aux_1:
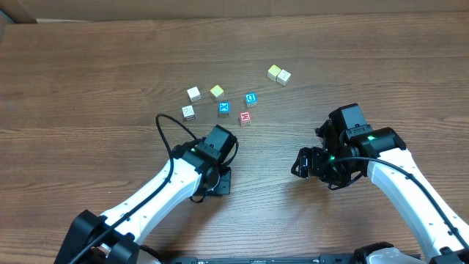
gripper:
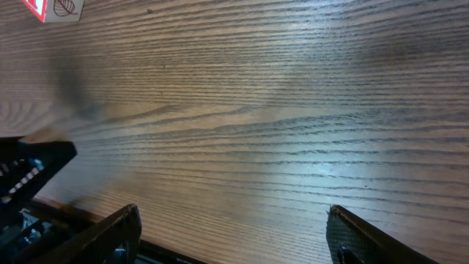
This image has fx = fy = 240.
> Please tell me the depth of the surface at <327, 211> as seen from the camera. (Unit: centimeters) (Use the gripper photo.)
18.6 cm
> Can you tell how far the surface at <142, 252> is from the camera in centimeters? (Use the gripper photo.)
32.3 cm
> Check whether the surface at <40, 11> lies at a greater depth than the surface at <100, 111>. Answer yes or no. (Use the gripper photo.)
no
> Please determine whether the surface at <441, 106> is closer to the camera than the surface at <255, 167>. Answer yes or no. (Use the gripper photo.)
yes
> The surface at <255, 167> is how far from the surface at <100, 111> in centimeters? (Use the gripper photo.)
18.0 cm
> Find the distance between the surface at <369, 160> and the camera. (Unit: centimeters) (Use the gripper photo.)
15.6 cm
